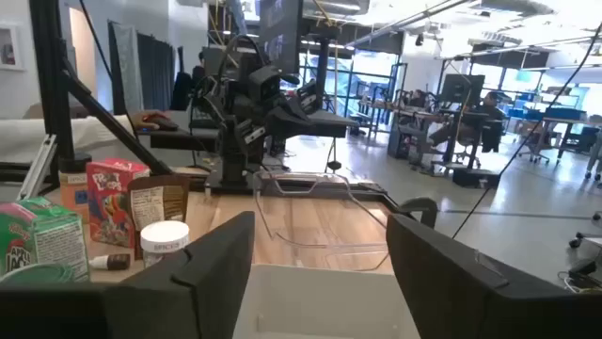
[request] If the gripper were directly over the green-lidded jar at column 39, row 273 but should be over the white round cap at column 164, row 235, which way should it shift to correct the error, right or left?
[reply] Right
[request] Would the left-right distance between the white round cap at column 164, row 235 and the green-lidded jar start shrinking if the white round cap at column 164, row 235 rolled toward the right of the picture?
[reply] No
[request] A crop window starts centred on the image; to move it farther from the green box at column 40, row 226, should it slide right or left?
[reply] Right
